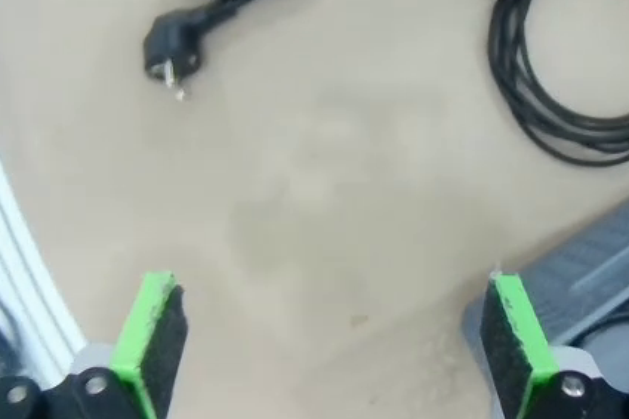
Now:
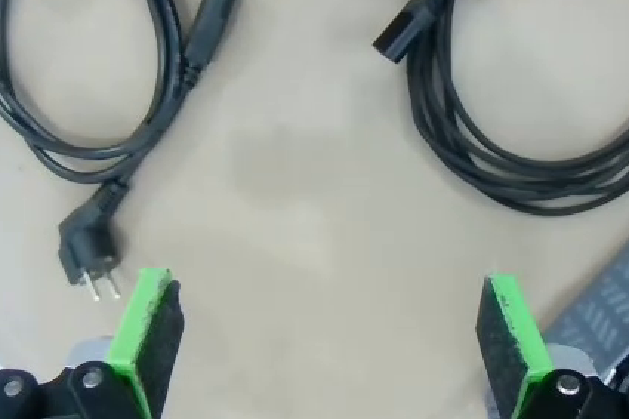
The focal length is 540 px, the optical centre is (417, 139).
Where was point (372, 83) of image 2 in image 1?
[465, 10]
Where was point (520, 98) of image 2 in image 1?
[565, 61]
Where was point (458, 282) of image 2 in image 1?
[477, 187]
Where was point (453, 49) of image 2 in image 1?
[530, 8]
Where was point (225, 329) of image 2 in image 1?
[263, 164]
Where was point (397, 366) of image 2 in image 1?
[400, 249]
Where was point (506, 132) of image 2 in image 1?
[549, 81]
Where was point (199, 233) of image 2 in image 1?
[280, 70]
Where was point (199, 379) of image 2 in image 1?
[211, 208]
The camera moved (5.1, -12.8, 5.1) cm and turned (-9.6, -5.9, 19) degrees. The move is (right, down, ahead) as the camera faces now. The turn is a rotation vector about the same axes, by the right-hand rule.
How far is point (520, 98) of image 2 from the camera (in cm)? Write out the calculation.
Same point in image 1: (565, 61)
Lens distortion: small
Without the rotation = (565, 61) rotated by (9.6, 5.9, -19) degrees = (582, -95)
Parallax in y = -95 - 98 = -193 px
Pixels from centre = -95 - 139 = -234 px
Depth = (focal length * move down - pixels from centre * move ahead) / parallax = (540 * (-12.8) - (-234) * 5.1) / (-193) = (-6912 - (-1193.4)) / (-193) = -5718.6 / (-193) = 29.6 cm
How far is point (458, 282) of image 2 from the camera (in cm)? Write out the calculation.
Same point in image 1: (477, 187)
Lens distortion: small
Without the rotation = (477, 187) rotated by (9.6, 5.9, -19) degrees = (531, 66)
Parallax in y = 66 - 282 = -216 px
Pixels from centre = 66 - 139 = -73 px
Depth = (focal length * move down - pixels from centre * move ahead) / parallax = (540 * (-12.8) - (-73) * 5.1) / (-216) = (-6912 - (-372.3)) / (-216) = -6539.7 / (-216) = 30.3 cm
